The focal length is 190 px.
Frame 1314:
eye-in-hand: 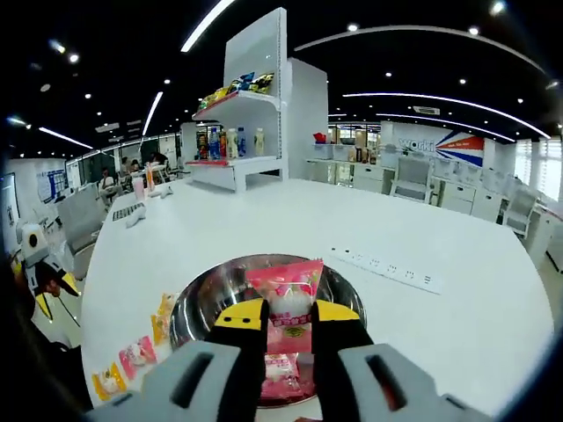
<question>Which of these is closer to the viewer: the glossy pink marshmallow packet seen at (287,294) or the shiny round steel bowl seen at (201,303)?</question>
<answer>the glossy pink marshmallow packet</answer>
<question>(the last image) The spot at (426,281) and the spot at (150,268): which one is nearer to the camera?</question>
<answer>the spot at (426,281)</answer>
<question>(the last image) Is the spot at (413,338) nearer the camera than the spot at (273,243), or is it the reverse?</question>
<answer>the spot at (413,338)</answer>
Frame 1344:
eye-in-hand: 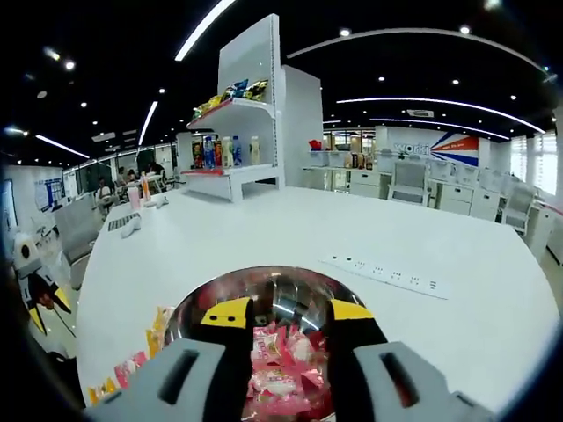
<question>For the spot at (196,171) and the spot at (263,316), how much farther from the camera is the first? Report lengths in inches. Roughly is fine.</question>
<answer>34 in</answer>
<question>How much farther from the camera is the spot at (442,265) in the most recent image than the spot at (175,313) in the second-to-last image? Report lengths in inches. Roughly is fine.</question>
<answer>6 in</answer>
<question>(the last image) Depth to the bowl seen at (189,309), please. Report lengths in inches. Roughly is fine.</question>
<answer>6 in</answer>
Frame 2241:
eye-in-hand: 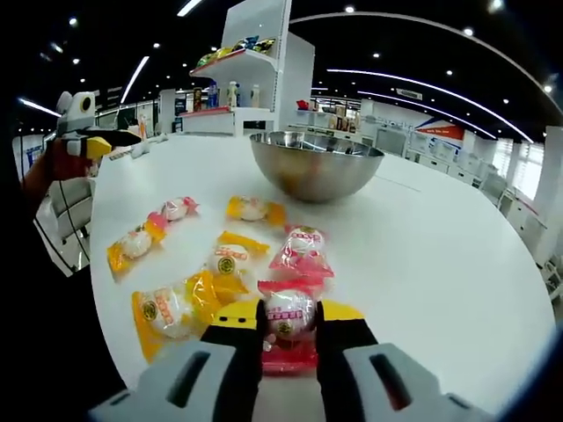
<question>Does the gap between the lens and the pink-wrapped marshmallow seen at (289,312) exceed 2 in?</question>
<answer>yes</answer>
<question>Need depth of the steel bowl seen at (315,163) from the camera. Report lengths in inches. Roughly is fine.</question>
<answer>7 in</answer>
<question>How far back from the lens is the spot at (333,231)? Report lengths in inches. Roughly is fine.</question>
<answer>8 in</answer>
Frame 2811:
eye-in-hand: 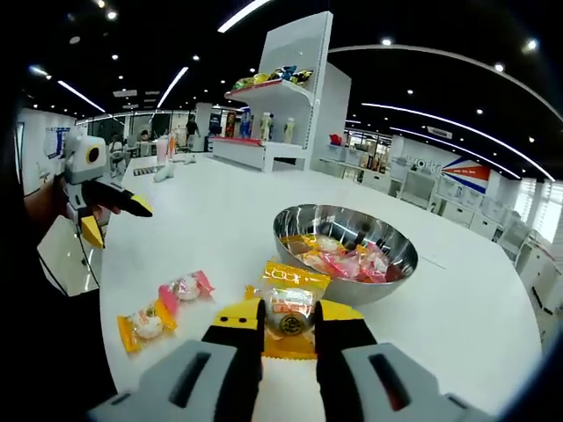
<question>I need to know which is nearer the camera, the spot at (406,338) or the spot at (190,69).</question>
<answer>the spot at (406,338)</answer>
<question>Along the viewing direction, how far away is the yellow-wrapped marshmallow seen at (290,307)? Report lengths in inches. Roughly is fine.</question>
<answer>4 in</answer>
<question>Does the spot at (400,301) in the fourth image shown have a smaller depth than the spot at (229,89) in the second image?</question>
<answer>yes</answer>
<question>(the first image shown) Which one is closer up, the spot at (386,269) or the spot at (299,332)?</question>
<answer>the spot at (299,332)</answer>
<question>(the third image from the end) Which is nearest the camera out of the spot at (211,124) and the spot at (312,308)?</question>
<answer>the spot at (312,308)</answer>
